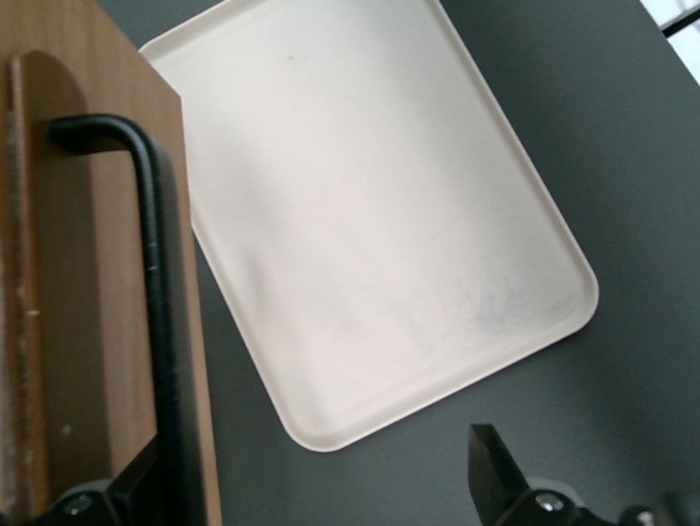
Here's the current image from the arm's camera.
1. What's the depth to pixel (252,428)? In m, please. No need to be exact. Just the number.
0.40
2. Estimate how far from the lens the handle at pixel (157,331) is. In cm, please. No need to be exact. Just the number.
13
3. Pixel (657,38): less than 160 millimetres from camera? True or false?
false
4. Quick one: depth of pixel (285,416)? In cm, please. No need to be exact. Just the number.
39
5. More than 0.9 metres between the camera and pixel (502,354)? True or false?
false
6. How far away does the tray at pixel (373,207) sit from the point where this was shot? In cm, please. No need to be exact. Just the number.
40
